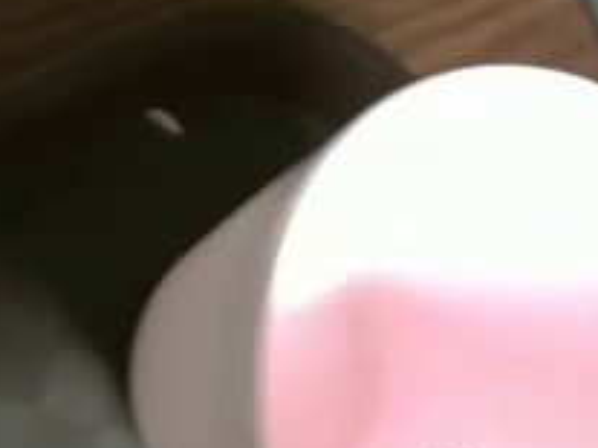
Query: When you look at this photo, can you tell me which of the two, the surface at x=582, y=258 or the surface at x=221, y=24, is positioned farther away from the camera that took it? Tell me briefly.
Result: Probably the surface at x=221, y=24.
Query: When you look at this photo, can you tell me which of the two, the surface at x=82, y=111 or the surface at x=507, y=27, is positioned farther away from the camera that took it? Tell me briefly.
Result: Probably the surface at x=507, y=27.
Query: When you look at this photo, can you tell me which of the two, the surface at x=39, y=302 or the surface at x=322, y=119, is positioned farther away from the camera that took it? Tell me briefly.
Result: Probably the surface at x=322, y=119.
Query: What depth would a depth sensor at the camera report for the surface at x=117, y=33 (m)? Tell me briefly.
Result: 0.185 metres.
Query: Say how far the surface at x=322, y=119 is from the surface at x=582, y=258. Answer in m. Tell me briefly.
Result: Around 0.072 metres, point to point.
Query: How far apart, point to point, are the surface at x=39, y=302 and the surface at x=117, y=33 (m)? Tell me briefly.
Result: It's about 0.056 metres.
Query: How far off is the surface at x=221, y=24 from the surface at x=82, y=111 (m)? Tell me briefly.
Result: Roughly 0.036 metres in a straight line.
